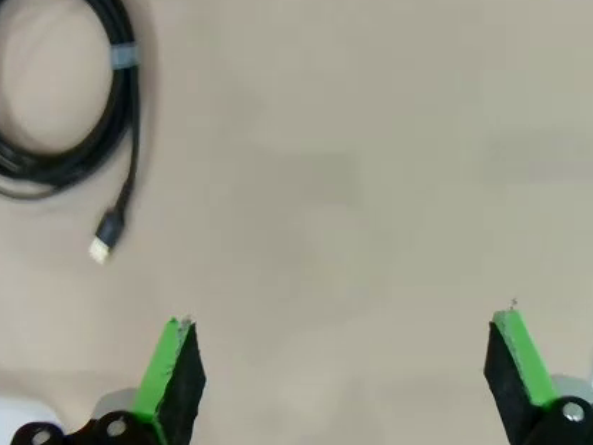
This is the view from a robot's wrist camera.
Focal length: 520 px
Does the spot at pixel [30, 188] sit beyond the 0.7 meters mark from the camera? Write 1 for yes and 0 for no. 0
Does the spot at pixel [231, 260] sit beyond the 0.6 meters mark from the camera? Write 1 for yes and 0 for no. 0
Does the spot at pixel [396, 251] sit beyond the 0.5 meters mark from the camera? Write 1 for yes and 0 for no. 0
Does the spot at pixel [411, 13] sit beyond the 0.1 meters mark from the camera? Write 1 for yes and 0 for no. 1
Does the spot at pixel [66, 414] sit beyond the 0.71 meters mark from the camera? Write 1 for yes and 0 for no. 0
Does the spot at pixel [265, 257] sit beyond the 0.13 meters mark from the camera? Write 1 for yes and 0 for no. 1
